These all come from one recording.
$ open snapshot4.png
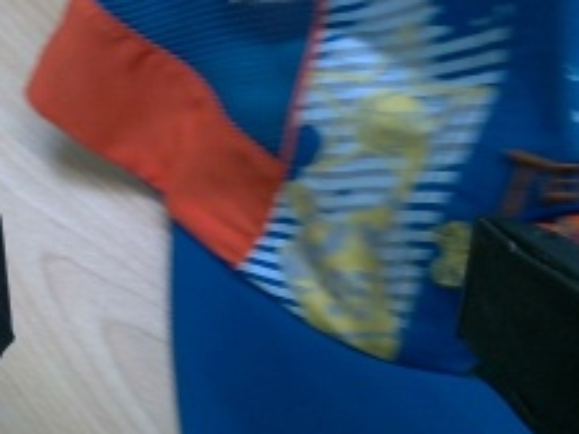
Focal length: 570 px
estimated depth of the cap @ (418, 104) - 13 cm.
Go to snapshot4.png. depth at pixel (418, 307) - 13 cm.
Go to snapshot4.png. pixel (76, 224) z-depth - 17 cm.
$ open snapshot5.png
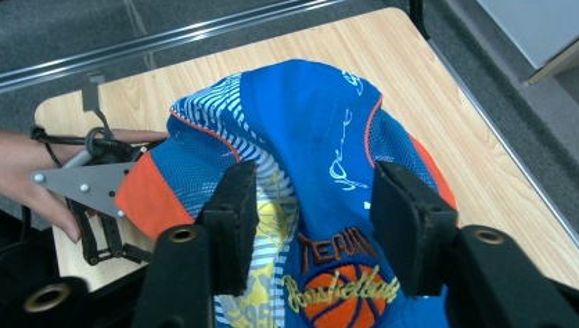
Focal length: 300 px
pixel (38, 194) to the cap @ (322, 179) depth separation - 15 cm.
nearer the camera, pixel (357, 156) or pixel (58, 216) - Pixel (357, 156).
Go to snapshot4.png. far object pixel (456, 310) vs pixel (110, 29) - Pixel (110, 29).
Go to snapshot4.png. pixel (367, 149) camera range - 13 cm.
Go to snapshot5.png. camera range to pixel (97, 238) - 33 cm.
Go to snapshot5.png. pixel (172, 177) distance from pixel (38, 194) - 19 cm.
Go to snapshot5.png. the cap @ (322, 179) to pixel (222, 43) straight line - 129 cm.
